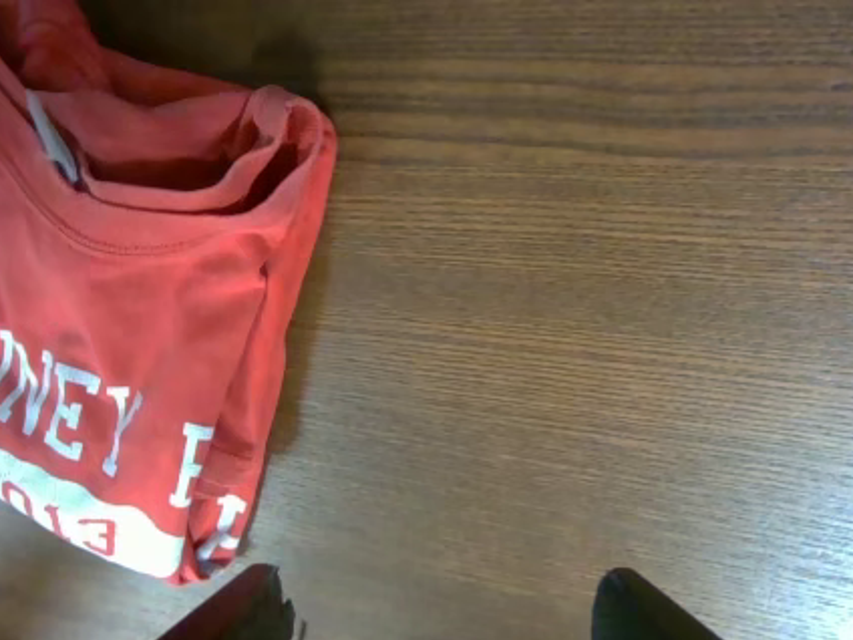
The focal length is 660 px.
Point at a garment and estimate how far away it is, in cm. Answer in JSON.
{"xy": [115, 280], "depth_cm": 24.8}
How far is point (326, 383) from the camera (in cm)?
28.5
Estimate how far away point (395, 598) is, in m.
0.303
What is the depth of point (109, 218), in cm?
23.8
